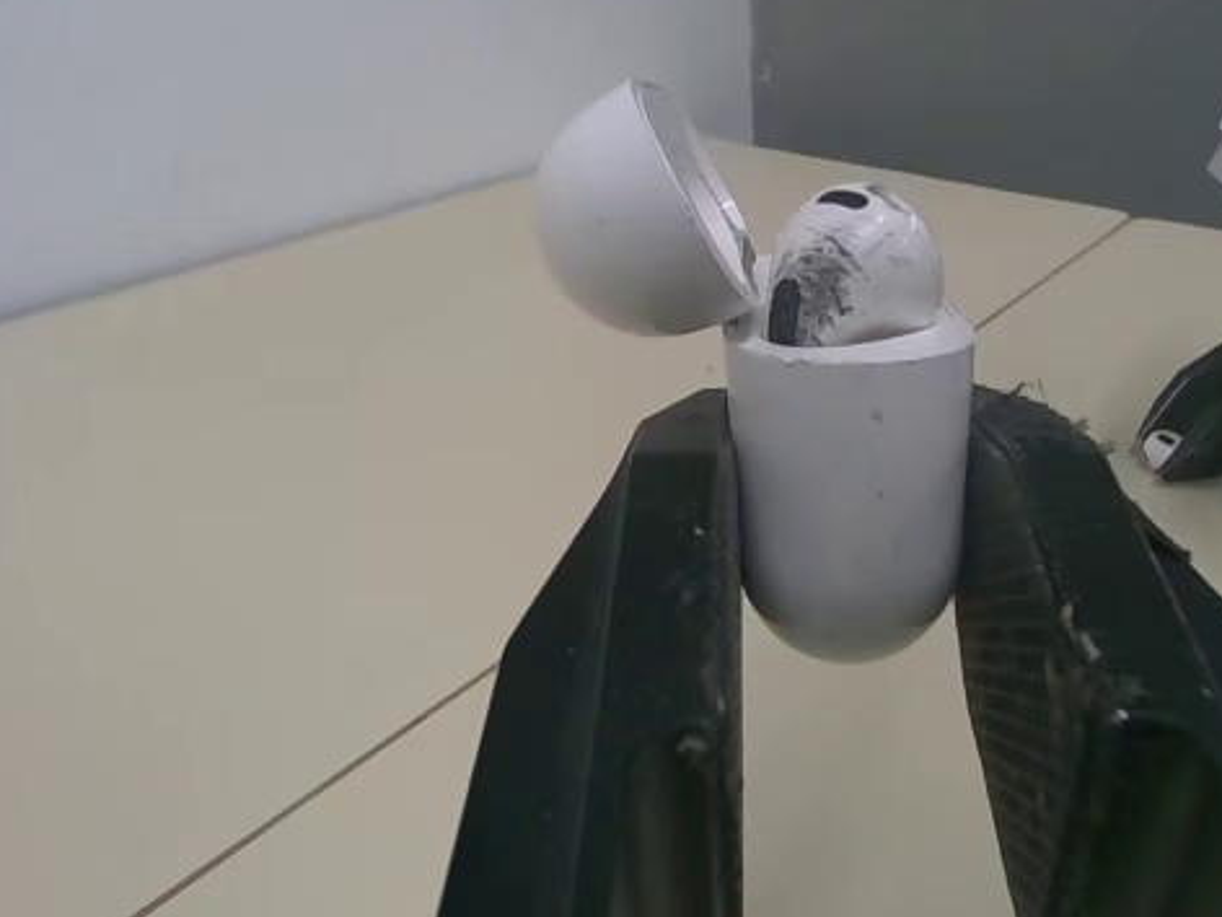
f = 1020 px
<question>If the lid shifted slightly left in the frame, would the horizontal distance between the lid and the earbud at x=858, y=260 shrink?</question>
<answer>No.</answer>
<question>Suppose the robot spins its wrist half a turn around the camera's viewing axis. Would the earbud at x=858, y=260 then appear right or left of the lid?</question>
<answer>Left.</answer>
